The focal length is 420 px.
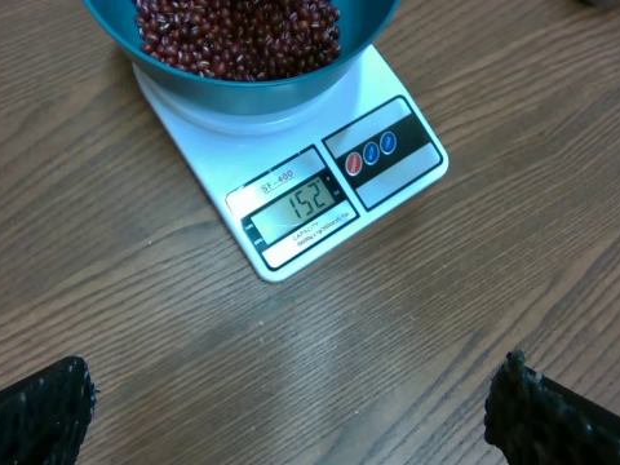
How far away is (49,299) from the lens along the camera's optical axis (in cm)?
24.9

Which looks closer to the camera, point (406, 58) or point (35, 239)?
point (35, 239)

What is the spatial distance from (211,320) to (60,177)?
0.136m

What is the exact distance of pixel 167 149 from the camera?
0.922 feet

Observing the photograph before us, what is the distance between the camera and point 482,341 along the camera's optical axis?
278mm

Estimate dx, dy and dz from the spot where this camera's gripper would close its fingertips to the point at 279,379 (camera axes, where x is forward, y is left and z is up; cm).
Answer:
(16.1, 1.5, -5.6)

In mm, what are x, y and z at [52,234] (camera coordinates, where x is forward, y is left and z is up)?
(258, 162, -1)

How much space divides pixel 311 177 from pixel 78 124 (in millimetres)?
162

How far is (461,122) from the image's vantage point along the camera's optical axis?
0.314 meters

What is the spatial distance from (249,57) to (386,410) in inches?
8.97

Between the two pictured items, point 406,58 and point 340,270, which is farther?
point 406,58

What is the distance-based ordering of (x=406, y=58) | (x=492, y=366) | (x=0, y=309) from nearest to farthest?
(x=0, y=309), (x=492, y=366), (x=406, y=58)

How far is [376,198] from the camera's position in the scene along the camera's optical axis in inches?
10.83

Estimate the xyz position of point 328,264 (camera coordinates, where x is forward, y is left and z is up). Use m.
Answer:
(0.276, -0.012, -0.021)

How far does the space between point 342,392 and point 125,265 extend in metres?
0.157

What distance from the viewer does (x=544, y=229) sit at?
30.3 centimetres

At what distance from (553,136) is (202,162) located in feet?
0.858

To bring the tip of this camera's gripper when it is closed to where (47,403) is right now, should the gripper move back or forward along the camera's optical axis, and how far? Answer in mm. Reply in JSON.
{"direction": "back", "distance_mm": 17}

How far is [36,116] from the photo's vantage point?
0.275 metres

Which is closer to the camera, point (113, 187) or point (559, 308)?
point (113, 187)

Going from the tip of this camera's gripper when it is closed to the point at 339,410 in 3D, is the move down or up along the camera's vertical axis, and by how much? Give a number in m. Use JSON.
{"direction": "down", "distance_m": 0.075}

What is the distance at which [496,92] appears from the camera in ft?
1.064

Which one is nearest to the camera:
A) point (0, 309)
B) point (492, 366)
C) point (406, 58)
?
point (0, 309)

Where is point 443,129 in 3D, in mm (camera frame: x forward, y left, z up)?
(311, -98, 76)

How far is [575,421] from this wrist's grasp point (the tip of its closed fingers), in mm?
54

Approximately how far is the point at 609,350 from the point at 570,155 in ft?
0.467

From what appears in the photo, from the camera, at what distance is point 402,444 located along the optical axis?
0.257 metres
